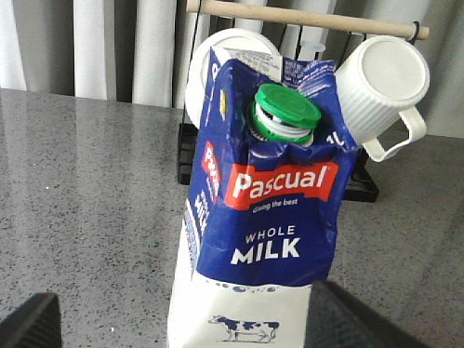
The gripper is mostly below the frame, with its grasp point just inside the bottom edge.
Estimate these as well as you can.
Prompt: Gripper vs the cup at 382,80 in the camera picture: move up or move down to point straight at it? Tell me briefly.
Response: I'd say up.

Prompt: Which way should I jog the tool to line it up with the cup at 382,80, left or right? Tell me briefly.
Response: Confirmed: right.

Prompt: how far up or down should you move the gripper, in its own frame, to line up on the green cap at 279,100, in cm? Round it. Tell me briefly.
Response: Offset is 4 centimeters up.

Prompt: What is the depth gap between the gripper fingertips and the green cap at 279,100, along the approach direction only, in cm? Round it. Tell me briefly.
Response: 10 centimeters ahead.

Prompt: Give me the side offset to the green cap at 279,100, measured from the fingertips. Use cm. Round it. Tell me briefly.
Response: My estimate is 4 centimeters right.

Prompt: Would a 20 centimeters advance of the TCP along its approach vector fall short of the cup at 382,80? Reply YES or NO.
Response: YES

